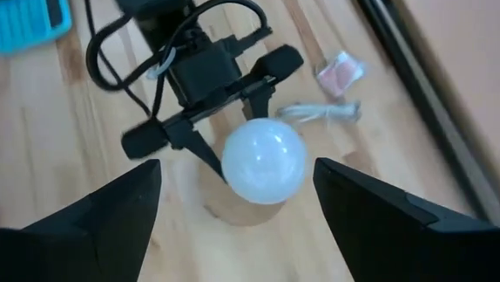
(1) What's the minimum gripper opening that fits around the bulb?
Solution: 55mm
